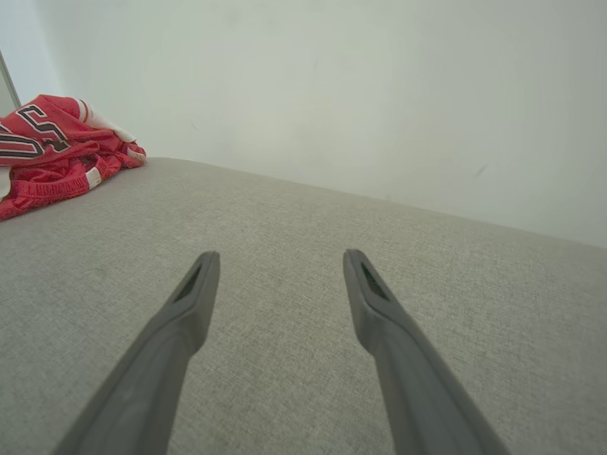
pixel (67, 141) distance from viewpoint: 0.367 m
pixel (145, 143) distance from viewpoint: 0.838 m
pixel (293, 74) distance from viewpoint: 0.551 m
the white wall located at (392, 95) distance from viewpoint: 0.481 m
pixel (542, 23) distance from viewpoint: 0.369 m
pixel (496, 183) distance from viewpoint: 0.454 m
